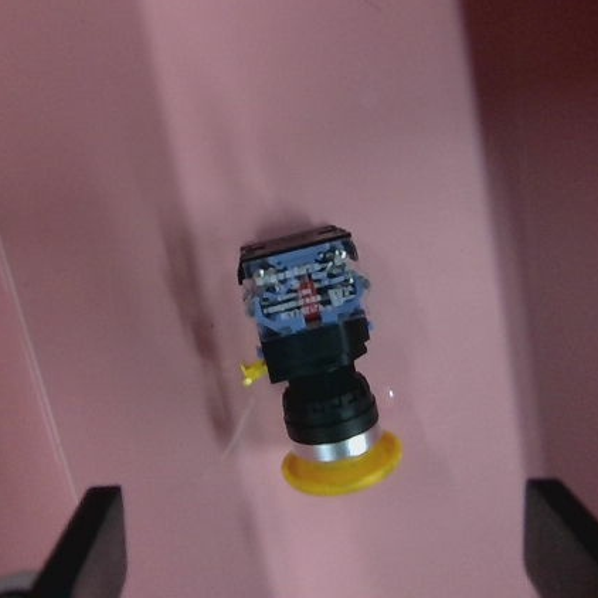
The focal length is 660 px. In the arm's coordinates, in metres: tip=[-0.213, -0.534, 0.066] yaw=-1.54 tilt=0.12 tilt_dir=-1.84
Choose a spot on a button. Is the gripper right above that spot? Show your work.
Button: pixel (318, 349)
Going straight down, the gripper lands at: (298, 438)
Error right in the image ≈ 0.006 m
Error up in the image ≈ 0.028 m
Image right, in the arm's axes = (cos(yaw), sin(yaw)) = (cos(-1.54), sin(-1.54)) = (0.031, -1.000)
Image up, in the arm's axes = (-sin(yaw), cos(yaw)) = (1.000, 0.031)
Move = error right · image right + error up · image up = 0.006 · (0.031, -1.000) + 0.028 · (1.000, 0.031) = (0.028, -0.005) m
Goal = tip + move = (-0.213, -0.534) + (0.028, -0.005) = (-0.185, -0.539) m
Distance to move = √(0.028² + (-0.005)²) = 0.028 m
Lined up (within 0.02 m)? 0.028 ≥ 0.02, so no
